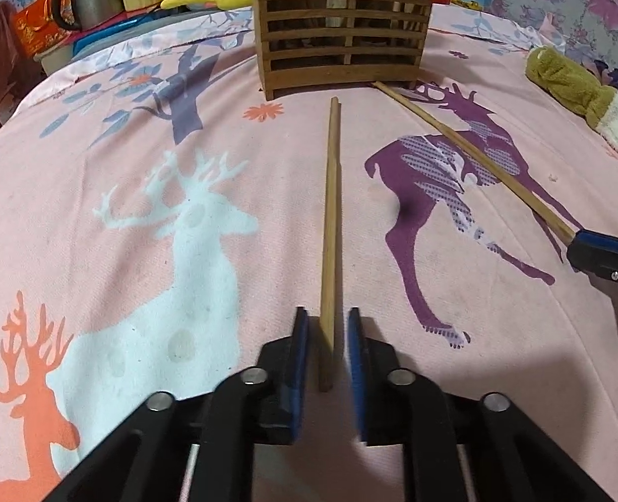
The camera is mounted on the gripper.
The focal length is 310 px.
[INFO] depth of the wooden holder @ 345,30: 19.5 centimeters
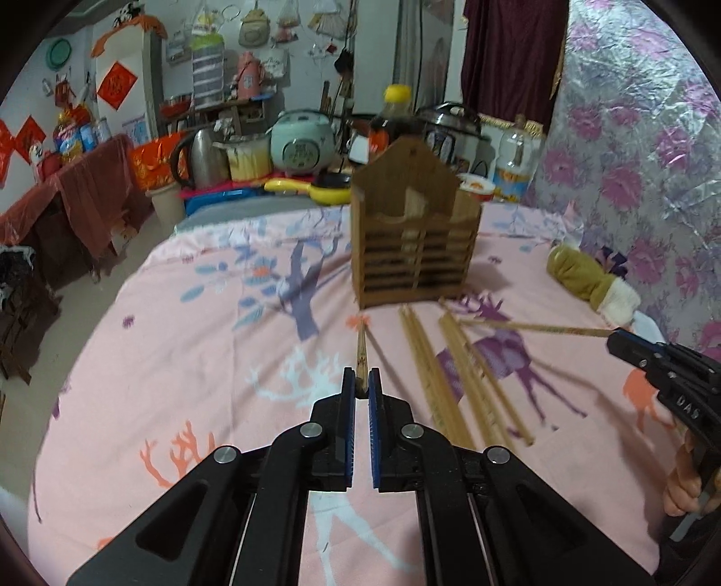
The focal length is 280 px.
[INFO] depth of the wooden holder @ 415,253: 30.5 centimeters
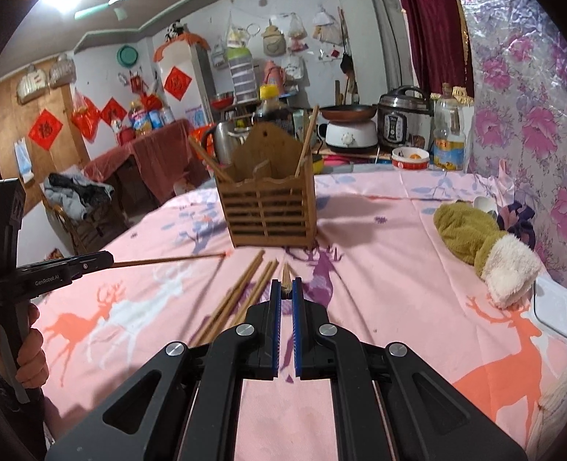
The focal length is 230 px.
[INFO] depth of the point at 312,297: 25.9 centimeters
